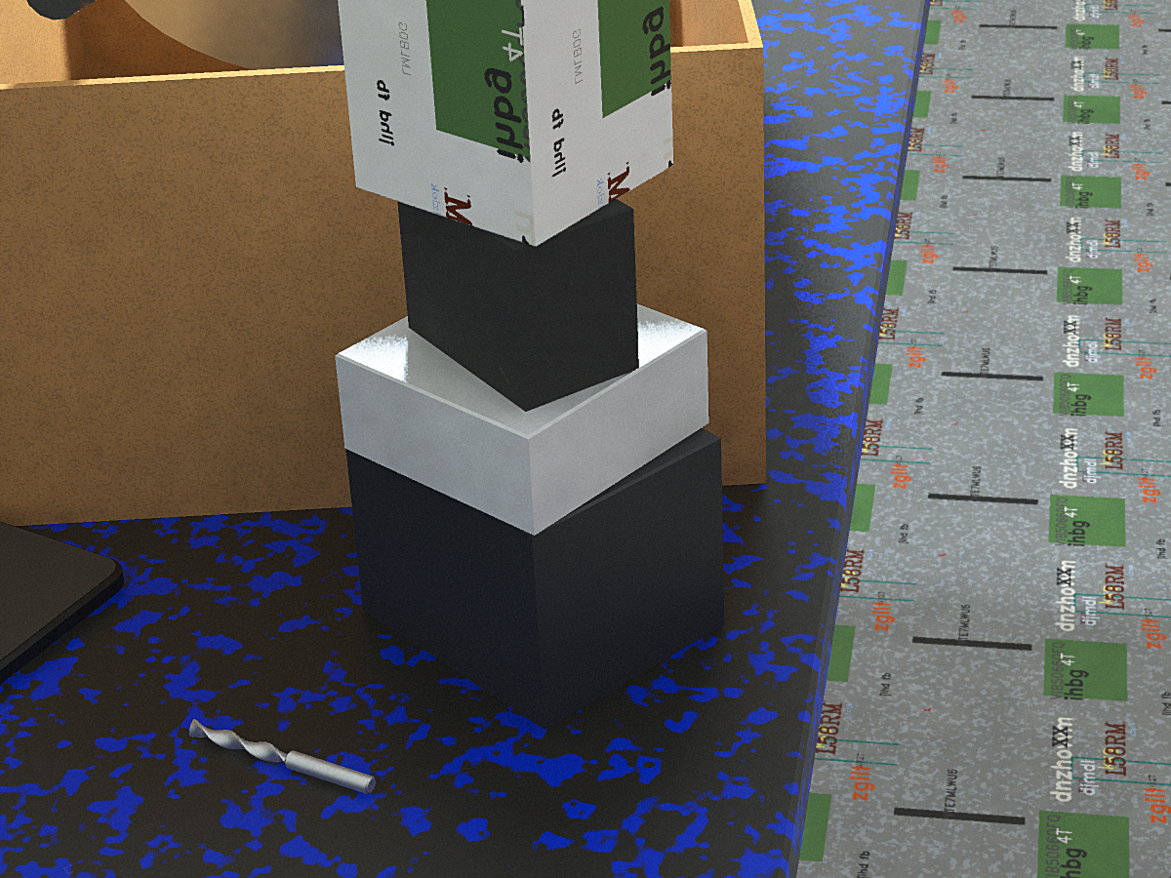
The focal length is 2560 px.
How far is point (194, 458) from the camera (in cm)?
91.5
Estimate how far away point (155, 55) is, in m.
1.256
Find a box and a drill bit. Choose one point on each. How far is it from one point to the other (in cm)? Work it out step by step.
Box: pixel (507, 444), depth: about 76.0 cm
Drill bit: pixel (289, 759), depth: about 79.6 cm
Difference in the image plane: about 12.0 cm
Depth difference = 79.6 - 76.0 = 3.6 cm
Straight-line distance = sqrt(difference in the image plane^2 + depth difference^2) = sqrt(12.0^2 + 3.6^2) = 12.5 cm
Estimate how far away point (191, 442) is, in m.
0.912
